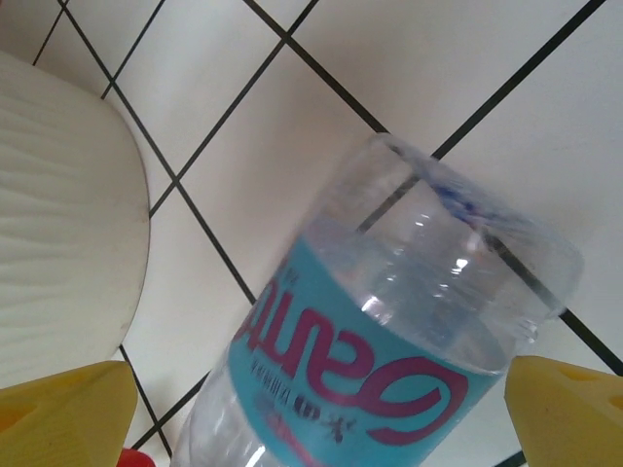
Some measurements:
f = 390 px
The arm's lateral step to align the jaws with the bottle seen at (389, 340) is 1.5 cm to the right.
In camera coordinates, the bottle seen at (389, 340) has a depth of 8.3 cm.
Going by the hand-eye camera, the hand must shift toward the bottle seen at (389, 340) up.
